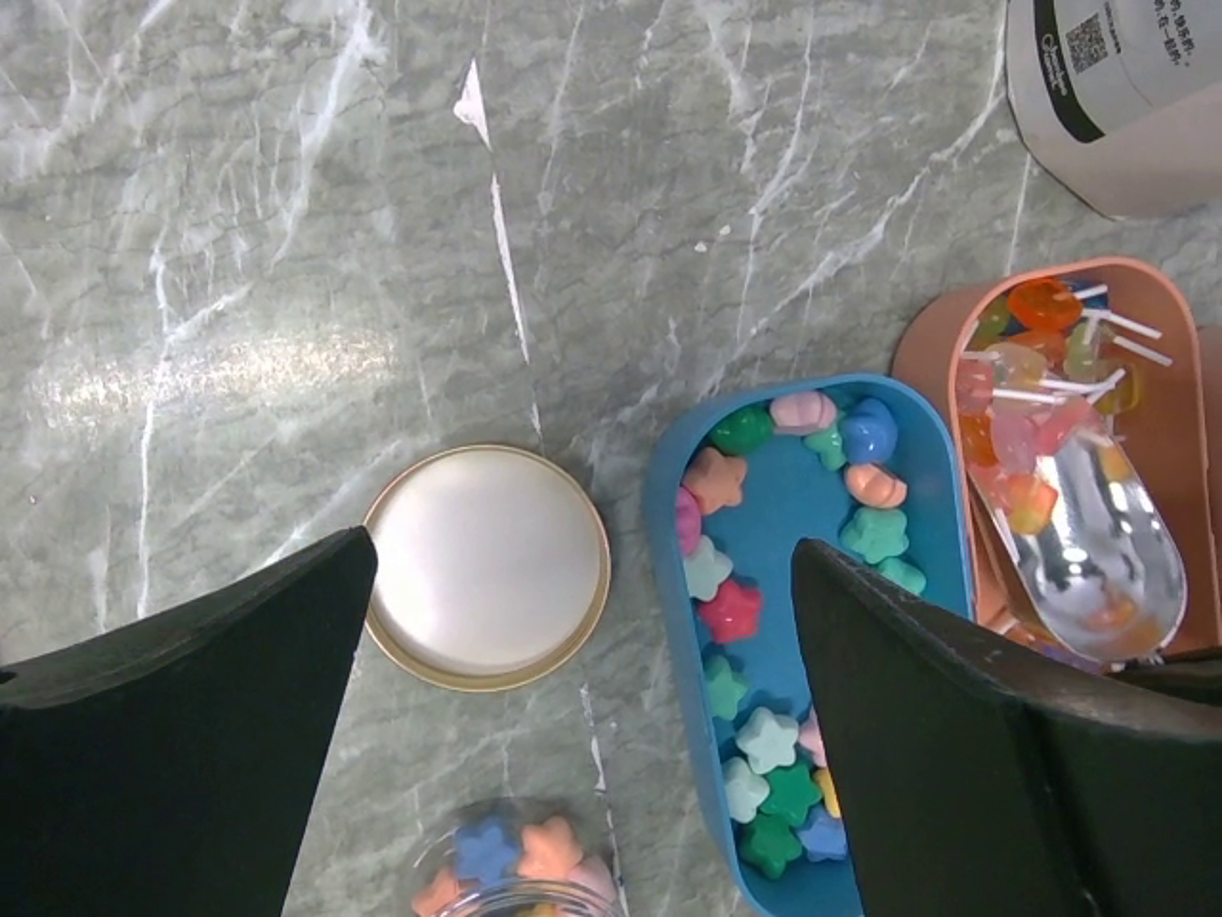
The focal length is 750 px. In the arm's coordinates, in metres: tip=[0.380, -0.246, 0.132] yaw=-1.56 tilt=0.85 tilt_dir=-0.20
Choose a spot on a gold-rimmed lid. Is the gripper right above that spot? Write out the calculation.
Gold-rimmed lid: at (493, 553)
Spot straight below the gripper: (516, 496)
Error right in the image ≈ -0.007 m
Error up in the image ≈ -0.020 m
Image right, in the arm's axes = (cos(yaw), sin(yaw)) = (cos(-1.56), sin(-1.56)) = (0.011, -1.000)
Image up, in the arm's axes = (-sin(yaw), cos(yaw)) = (1.000, 0.011)
Move = error right × image right + error up × image up = -0.007 × (0.011, -1.000) + (-0.020) × (1.000, 0.011) = (-0.020, 0.007) m
Target = tip + move = (0.380, -0.246) + (-0.020, 0.007) = (0.360, -0.239) m
Distance to move = √((-0.020)² + 0.007²) = 0.021 m
Lined up (within 0.02 m)? 0.021 ≥ 0.02, so no
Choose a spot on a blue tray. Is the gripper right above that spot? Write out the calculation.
Blue tray: at (795, 501)
Spot straight below the gripper: (516, 496)
Error right in the image ≈ 0.103 m
Error up in the image ≈ -0.002 m
Image right, in the arm's axes = (cos(yaw), sin(yaw)) = (cos(-1.56), sin(-1.56)) = (0.011, -1.000)
Image up, in the arm's axes = (-sin(yaw), cos(yaw)) = (1.000, 0.011)
Move = error right × image right + error up × image up = 0.103 × (0.011, -1.000) + (-0.002) × (1.000, 0.011) = (-0.001, -0.103) m
Target = tip + move = (0.380, -0.246) + (-0.001, -0.103) = (0.379, -0.349) m
Distance to move = √((-0.001)² + (-0.103)²) = 0.103 m
Lined up (within 0.02 m)? 0.103 ≥ 0.02, so no
